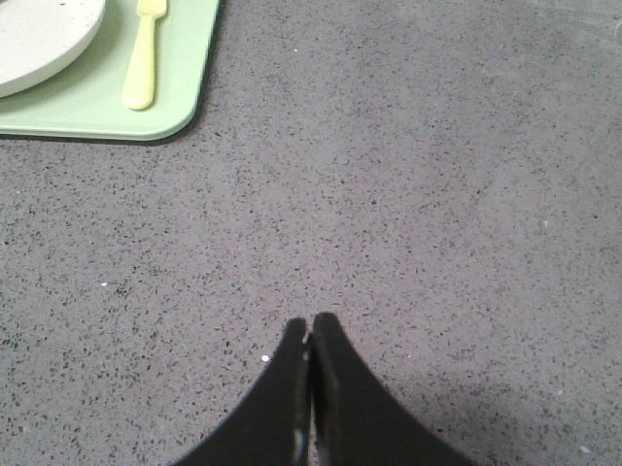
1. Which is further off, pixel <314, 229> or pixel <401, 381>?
Pixel <314, 229>.
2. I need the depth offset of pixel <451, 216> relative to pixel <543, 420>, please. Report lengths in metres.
0.068m.
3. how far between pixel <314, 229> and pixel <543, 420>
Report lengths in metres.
0.164m.
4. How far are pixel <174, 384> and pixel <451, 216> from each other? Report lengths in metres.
0.198m.
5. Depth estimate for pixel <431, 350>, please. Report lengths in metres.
0.267m.
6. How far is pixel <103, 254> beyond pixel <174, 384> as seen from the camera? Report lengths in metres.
0.041m.
